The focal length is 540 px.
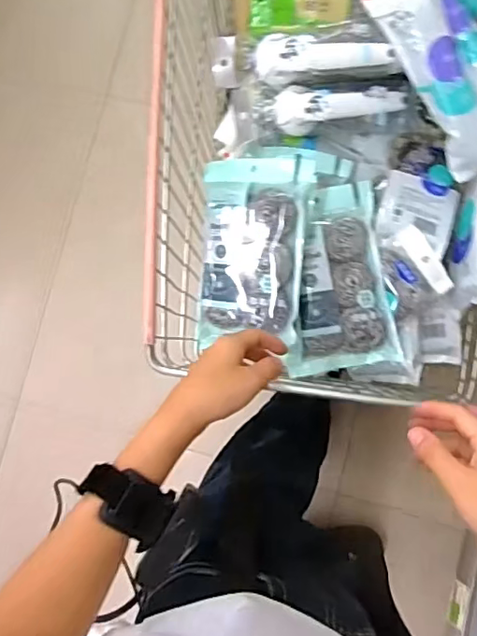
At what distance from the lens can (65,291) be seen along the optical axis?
1.386 m

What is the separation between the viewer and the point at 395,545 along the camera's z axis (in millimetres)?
1209

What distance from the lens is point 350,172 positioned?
74.7cm

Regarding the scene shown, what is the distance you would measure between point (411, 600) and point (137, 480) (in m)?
1.013

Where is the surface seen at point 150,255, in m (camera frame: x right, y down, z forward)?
(-0.086, -0.064, 0.522)

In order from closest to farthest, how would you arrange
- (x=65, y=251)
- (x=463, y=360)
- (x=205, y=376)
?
(x=205, y=376) < (x=463, y=360) < (x=65, y=251)

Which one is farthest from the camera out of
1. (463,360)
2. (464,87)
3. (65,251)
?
(65,251)

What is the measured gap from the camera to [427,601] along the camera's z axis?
115.3 centimetres

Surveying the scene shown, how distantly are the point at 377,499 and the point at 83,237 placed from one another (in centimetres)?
94.2

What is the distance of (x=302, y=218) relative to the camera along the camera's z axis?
659mm

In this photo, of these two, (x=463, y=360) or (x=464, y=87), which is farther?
(x=463, y=360)

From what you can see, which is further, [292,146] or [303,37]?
[292,146]

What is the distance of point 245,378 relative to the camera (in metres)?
0.435

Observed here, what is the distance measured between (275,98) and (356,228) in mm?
211

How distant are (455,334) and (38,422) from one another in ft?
3.451

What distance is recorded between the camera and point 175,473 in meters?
1.128

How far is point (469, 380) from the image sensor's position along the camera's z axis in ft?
2.459

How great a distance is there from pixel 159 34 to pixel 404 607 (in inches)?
46.20

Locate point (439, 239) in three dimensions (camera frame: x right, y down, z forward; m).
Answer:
(0.276, -0.111, 0.721)

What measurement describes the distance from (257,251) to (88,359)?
2.919ft

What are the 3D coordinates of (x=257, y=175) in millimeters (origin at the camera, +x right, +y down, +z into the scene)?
(25, -189, 682)

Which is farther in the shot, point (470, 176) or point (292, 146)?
point (292, 146)

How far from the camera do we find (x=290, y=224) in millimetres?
658
